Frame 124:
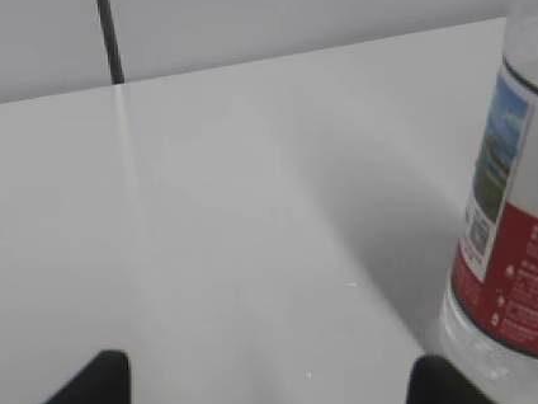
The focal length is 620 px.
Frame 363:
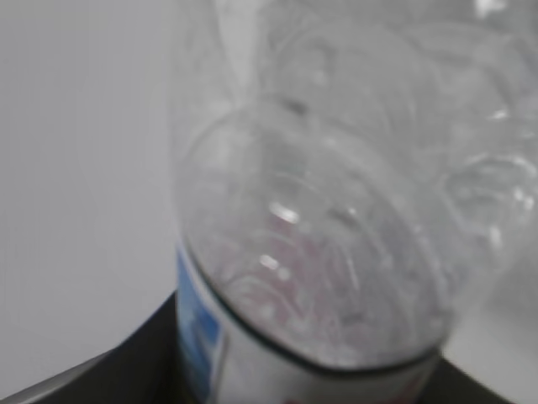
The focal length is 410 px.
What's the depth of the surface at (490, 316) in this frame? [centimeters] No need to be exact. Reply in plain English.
The camera is 21 cm from the surface at (490, 316).
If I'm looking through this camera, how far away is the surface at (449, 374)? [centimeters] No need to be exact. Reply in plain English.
That's 7 cm.
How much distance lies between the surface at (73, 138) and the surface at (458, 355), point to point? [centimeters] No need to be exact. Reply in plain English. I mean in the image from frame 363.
Looks like 28 cm.
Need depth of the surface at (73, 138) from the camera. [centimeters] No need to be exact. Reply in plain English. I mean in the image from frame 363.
Looks like 29 cm.
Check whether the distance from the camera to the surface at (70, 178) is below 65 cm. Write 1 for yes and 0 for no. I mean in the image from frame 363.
1
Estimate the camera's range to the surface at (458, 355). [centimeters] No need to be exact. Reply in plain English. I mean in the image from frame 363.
It's about 23 cm away.
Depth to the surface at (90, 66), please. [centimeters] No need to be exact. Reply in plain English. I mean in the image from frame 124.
That's 43 cm.
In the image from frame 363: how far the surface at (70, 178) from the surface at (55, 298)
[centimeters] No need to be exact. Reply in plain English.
It's about 8 cm.
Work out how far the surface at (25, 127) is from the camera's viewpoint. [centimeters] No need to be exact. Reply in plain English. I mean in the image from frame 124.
Estimated at 39 cm.
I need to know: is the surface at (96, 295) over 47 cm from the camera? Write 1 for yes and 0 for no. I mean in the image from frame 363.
0
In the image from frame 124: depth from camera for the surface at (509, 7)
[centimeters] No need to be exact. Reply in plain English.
Maybe 53 cm.
